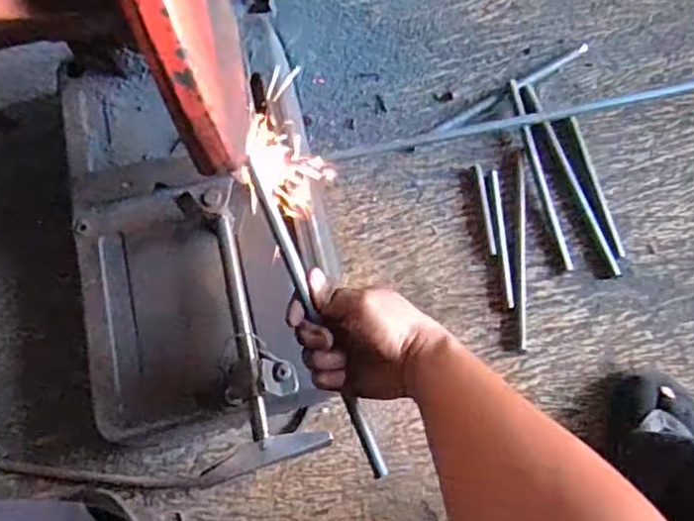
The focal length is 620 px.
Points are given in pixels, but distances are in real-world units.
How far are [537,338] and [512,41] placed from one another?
0.381 metres

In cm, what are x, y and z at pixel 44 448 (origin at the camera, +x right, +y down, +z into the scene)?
(-31.9, 19.8, 67.5)

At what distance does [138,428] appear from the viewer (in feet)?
2.022

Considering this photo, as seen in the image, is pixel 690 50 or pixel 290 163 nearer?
pixel 290 163

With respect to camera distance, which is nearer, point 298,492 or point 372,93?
point 298,492

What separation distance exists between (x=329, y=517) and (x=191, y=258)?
30.1cm

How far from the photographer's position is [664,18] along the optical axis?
30.35 inches

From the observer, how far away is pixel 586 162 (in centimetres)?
72.1

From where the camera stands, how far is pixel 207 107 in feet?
1.048

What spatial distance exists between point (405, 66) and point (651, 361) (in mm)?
456

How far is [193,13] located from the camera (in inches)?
12.45

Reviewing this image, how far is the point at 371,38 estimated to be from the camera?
796 mm

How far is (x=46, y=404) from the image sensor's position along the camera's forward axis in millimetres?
692

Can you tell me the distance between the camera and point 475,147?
0.737 meters

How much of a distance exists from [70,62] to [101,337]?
330 mm

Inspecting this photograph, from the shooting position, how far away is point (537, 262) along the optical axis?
69.5 centimetres

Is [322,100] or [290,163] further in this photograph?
[322,100]

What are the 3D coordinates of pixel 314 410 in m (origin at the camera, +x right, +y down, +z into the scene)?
(-0.034, 0.160, 0.664)

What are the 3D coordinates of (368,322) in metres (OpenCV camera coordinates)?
(0.016, 0.046, 0.457)

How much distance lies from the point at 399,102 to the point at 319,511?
1.576ft

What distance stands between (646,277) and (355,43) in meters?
0.459
